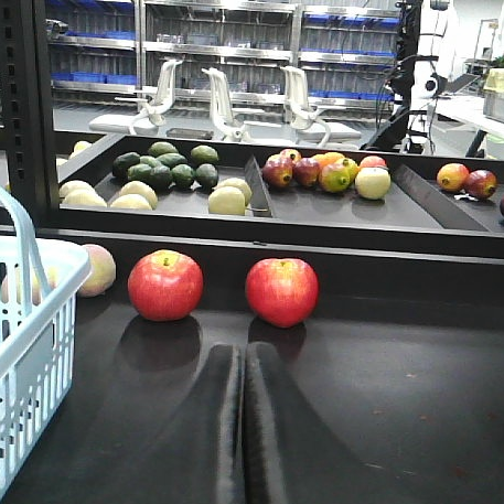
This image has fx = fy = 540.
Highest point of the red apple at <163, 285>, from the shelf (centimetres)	8.0
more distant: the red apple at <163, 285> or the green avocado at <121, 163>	green avocado
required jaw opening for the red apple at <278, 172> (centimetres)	7.8
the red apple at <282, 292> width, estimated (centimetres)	9.3
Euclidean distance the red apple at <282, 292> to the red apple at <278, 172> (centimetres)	71.2
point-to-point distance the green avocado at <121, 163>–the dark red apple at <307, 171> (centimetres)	46.7
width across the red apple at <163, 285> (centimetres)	9.7
